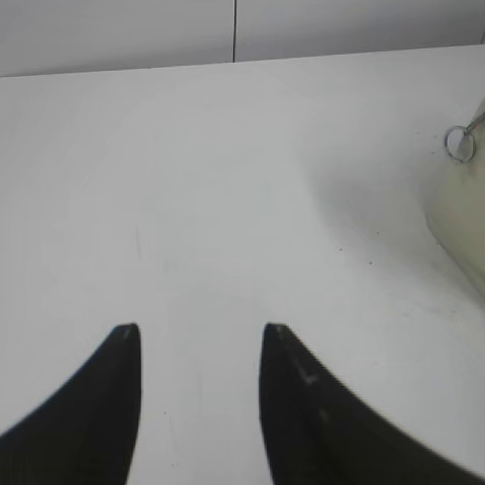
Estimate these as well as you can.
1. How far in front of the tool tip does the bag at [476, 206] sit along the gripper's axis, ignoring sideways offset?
27.2 cm
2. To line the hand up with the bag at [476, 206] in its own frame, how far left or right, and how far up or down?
right by 22.0 cm, down by 5.0 cm
